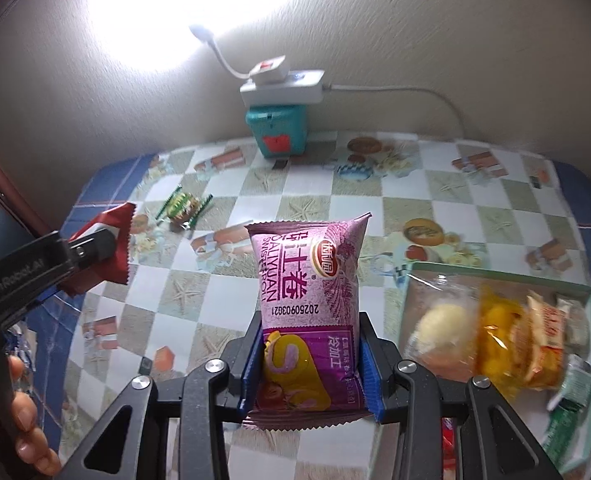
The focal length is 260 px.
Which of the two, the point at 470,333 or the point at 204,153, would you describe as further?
the point at 204,153

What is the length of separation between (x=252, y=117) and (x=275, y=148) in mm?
65

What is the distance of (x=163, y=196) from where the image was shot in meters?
0.40

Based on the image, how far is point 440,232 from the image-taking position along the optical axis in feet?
0.88

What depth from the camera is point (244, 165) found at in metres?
0.40

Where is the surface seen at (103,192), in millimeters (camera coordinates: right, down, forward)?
(-456, -118, 471)

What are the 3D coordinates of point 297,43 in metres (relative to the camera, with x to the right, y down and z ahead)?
(0.000, -0.280, 0.285)

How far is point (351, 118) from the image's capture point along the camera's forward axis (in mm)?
379

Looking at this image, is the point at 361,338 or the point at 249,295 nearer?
the point at 361,338

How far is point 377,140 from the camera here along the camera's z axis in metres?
0.37

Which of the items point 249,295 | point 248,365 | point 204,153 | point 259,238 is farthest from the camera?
point 204,153

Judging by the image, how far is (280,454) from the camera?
17.4cm

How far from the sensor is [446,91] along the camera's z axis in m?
0.29

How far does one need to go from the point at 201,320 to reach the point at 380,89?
37.4 centimetres

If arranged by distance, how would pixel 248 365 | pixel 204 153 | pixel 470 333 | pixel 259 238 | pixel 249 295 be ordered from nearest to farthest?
pixel 248 365, pixel 259 238, pixel 470 333, pixel 249 295, pixel 204 153

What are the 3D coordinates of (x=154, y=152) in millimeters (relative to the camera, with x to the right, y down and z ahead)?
(-319, -199, 490)

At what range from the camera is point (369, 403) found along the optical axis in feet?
0.25

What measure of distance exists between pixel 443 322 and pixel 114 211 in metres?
0.27

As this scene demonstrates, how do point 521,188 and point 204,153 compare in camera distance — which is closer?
point 521,188

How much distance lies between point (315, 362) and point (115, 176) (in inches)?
25.01

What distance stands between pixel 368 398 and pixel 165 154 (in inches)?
21.75

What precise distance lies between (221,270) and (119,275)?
0.515 ft

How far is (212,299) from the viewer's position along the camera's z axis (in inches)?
10.89
